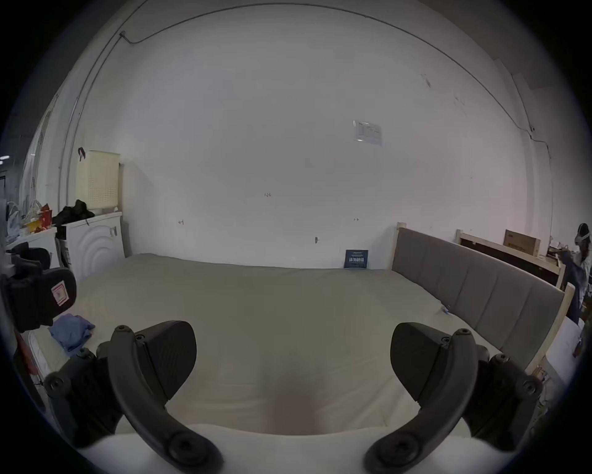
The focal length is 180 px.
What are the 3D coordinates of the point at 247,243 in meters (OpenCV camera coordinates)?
(-0.324, 0.039, 1.147)

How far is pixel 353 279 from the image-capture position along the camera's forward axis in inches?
38.89

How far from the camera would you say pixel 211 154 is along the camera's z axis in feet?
3.33

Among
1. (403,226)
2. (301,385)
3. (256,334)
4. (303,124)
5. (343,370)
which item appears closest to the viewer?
(301,385)

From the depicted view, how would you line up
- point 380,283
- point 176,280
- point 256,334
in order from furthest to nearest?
point 380,283 > point 176,280 > point 256,334

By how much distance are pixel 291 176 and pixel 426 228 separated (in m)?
1.17

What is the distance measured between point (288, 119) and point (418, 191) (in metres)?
1.11

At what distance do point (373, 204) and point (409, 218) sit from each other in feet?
1.15

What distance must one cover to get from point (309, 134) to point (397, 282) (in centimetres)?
107.6

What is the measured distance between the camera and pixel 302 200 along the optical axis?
1115 mm

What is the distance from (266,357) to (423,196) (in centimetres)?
149.2

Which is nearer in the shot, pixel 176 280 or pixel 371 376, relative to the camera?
pixel 371 376

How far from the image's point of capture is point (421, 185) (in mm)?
1128

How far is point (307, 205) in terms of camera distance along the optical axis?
1124 millimetres

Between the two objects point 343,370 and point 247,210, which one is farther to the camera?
point 247,210

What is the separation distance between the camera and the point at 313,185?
109.9cm

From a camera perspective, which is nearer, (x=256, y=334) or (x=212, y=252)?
(x=256, y=334)

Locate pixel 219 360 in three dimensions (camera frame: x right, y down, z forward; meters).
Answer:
(-0.211, 0.342, 0.380)

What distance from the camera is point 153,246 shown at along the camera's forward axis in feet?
3.64

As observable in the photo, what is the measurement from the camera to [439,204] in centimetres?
116.8

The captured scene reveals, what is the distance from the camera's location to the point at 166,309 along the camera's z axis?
53.9 cm

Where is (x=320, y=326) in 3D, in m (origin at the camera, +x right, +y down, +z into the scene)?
(0.087, 0.318, 0.569)

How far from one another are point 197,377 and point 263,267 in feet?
2.72
